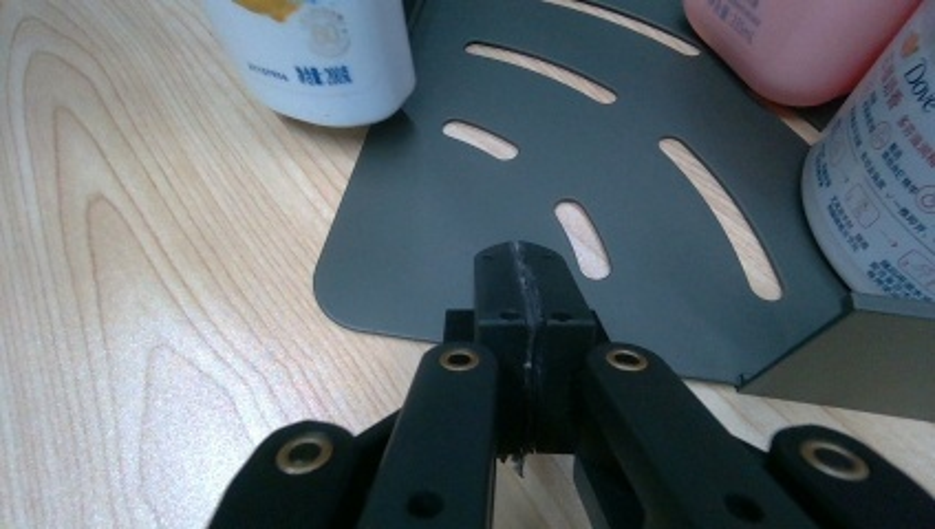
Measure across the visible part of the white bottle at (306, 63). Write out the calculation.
True span: about 4.6 cm
Opposite edges: (234, 63), (413, 63)
Span in pixels = 413 - 234 = 179 px
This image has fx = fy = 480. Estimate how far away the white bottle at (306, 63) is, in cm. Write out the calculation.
Distance from the camera = focal length * true span / span in pixels = 480 * 4.6 / 179 = 12.3 cm
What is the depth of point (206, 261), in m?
0.127
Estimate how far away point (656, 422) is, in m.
0.057
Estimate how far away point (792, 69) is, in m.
0.131
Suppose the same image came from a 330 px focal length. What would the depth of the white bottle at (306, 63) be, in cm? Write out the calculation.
Distance from the camera = focal length * true span / span in pixels = 330 * 4.6 / 179 = 8.5 cm
